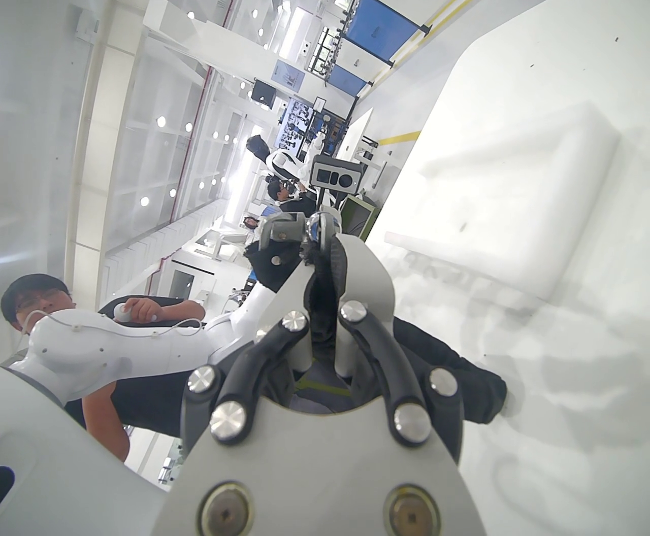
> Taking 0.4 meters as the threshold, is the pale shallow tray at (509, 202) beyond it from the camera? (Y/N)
N
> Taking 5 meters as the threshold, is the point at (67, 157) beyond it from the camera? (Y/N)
N
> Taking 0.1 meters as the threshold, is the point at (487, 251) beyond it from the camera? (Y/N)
Y
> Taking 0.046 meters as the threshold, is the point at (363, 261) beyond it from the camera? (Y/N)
Y
